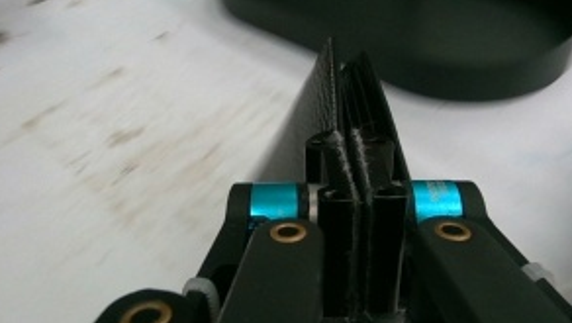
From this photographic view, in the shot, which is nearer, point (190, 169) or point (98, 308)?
point (98, 308)

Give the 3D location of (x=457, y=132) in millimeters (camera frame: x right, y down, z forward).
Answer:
(97, -17, 236)

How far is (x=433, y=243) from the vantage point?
0.07m

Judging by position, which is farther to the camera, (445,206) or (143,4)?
(143,4)

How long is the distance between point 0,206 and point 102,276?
0.296ft

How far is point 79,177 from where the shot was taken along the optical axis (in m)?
0.26

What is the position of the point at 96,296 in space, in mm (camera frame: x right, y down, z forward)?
(-88, 63, 199)

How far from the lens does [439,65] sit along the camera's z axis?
0.24m

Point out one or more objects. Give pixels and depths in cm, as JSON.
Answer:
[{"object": "plate", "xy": [428, 30], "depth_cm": 30.5}]

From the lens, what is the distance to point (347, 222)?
0.09 metres

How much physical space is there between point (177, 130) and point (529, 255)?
0.21 metres

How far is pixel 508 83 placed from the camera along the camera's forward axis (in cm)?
23.8

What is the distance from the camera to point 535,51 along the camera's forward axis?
272 mm

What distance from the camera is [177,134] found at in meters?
0.27

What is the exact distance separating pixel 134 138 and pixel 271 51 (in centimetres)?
11.5

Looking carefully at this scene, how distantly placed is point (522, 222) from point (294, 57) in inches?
7.32

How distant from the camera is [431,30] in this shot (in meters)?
0.30

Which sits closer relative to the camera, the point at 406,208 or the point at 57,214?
the point at 406,208
